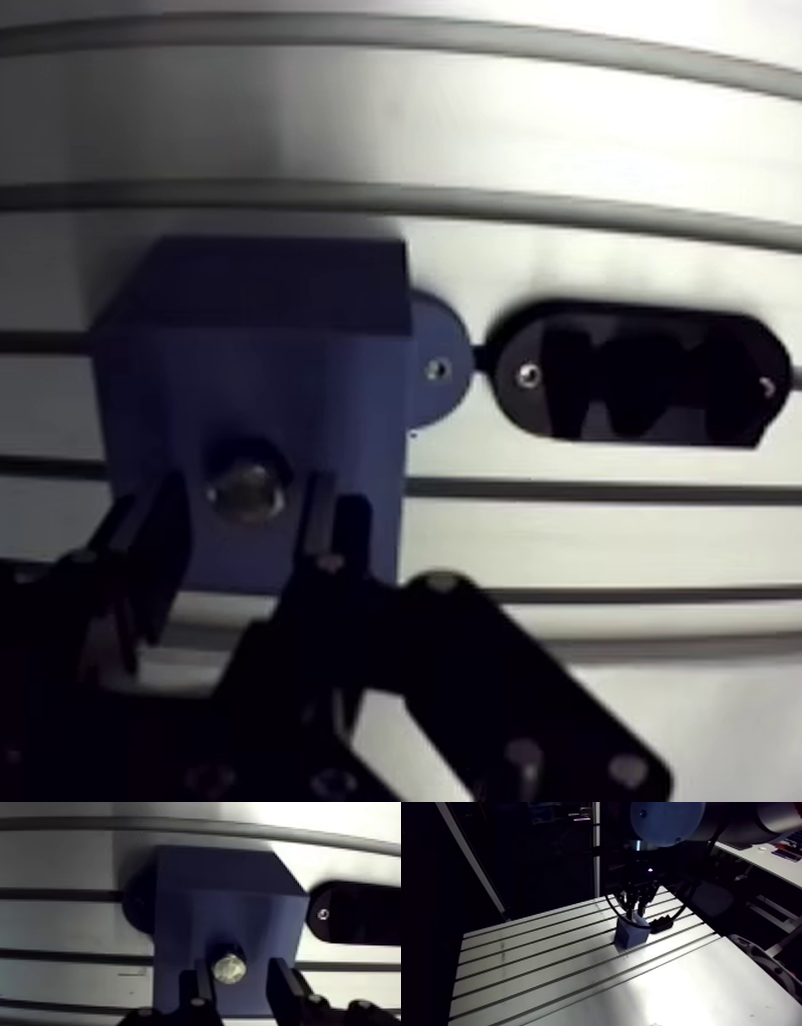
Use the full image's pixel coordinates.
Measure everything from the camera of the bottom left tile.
Query: Can you tell how far the blue block at (x=220, y=894) is from the camera? Use inches.
Result: 7.1
Query: How far is the black oval holder at (x=365, y=916) beyond the surface at (x=292, y=933) as seen from the camera? Use inches.
Result: 1.7
Query: Estimate the camera's range to the surface at (x=234, y=814). Use inches.
Result: 9.2
Query: How long would a straight line from the black oval holder at (x=365, y=916) to the surface at (x=192, y=896) be? Use inches.
Result: 5.0
Query: What is the Euclidean distance between the surface at (x=331, y=835) and the blue block at (x=220, y=894)? Use inches.
Result: 4.6
Query: Let me check the distance from the surface at (x=234, y=814) to the surface at (x=102, y=860). Use inches.
Result: 3.4
Query: Need depth of the surface at (x=102, y=860) from the camera. Use inches.
Result: 9.5
